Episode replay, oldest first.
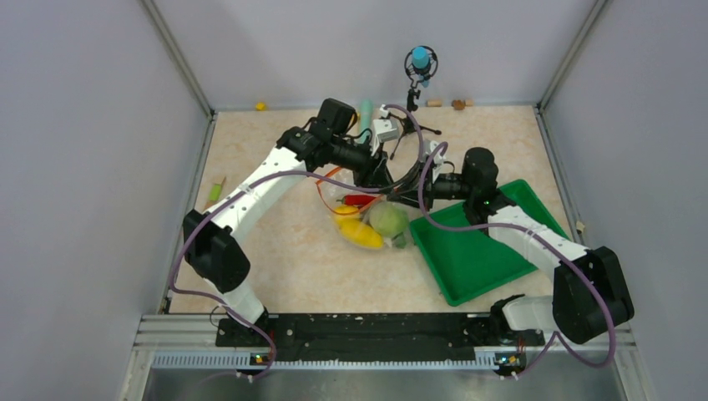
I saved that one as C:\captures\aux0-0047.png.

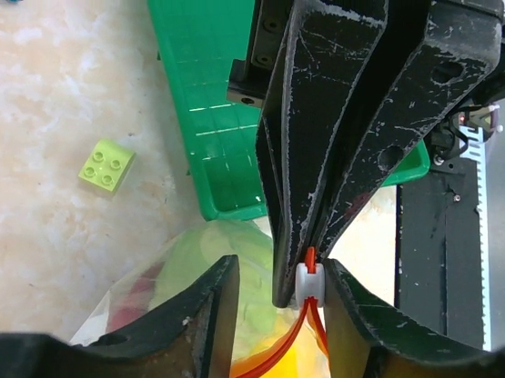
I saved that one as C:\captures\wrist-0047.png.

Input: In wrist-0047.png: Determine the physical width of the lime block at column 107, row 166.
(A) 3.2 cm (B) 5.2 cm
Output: (A) 3.2 cm
